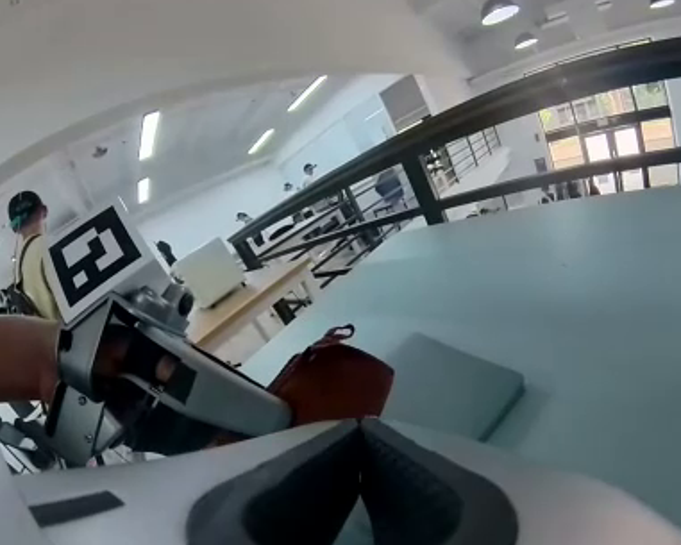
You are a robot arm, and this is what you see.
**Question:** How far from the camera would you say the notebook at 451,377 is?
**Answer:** 8.8 in

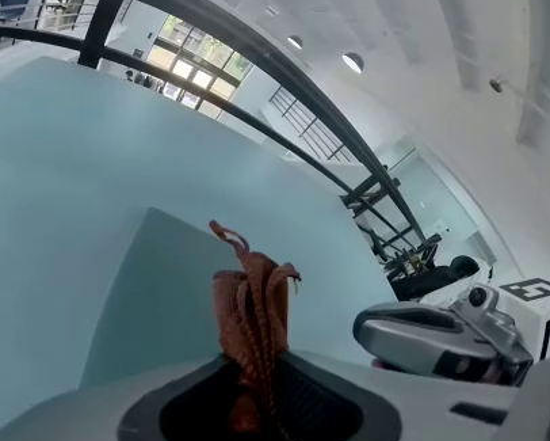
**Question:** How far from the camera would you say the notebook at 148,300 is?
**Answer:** 5.6 in

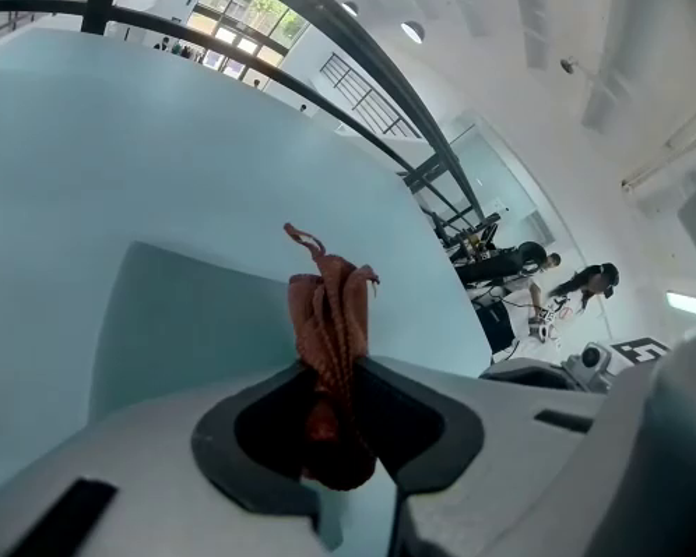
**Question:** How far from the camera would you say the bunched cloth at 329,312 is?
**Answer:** 4.1 in

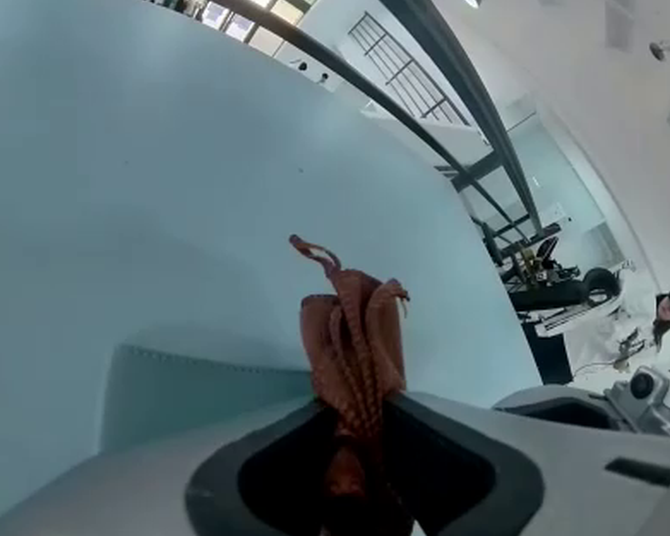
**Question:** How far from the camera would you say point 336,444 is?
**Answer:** 3.6 in

